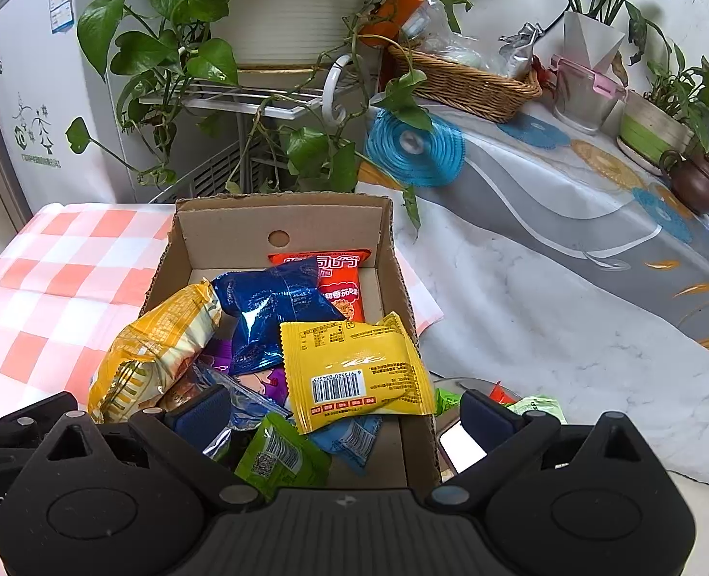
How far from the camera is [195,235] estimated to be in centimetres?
30.6

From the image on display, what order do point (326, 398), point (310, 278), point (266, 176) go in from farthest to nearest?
point (266, 176)
point (310, 278)
point (326, 398)

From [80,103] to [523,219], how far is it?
1.857ft

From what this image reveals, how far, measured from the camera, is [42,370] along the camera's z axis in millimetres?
238

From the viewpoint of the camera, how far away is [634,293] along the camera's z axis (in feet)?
1.104

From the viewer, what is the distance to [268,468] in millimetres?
167

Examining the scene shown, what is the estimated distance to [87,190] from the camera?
0.442m

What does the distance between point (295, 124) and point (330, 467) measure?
30.6 centimetres

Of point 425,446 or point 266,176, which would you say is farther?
point 266,176

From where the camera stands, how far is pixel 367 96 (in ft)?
1.144

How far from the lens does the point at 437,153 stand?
0.354m

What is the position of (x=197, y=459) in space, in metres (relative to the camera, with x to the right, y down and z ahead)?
(-0.033, 0.036, 0.064)

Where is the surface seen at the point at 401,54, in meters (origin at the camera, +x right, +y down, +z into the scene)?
(0.055, -0.270, 0.349)

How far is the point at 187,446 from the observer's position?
2.69 inches

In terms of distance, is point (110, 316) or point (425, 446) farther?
point (110, 316)

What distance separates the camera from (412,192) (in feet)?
1.339

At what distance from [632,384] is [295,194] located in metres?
0.547

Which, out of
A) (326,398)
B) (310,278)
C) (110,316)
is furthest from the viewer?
(110,316)

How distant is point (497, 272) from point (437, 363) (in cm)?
19.2

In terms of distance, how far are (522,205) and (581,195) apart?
6.8 centimetres

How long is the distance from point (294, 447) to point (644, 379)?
527 mm

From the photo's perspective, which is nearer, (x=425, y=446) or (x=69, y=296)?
(x=425, y=446)

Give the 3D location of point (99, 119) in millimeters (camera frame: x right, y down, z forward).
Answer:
(-329, -226, 344)
